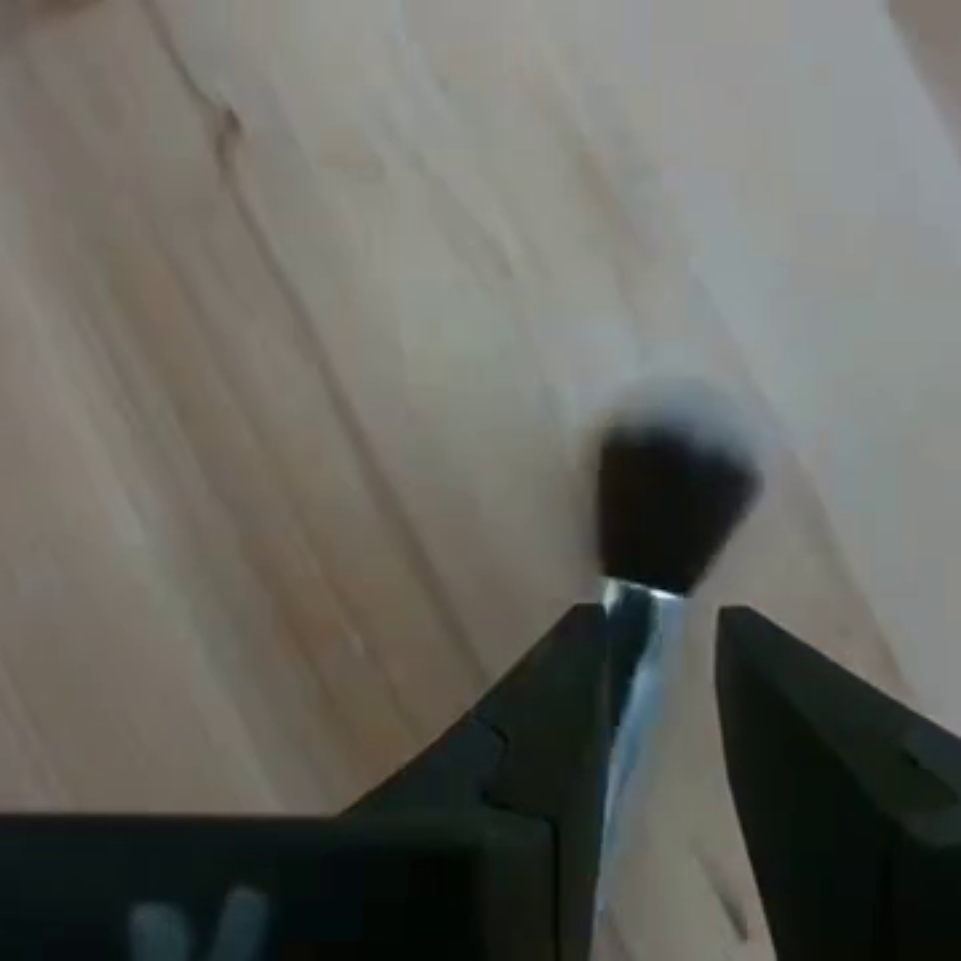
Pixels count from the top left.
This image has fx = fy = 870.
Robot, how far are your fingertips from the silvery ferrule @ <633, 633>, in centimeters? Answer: 1.5 cm
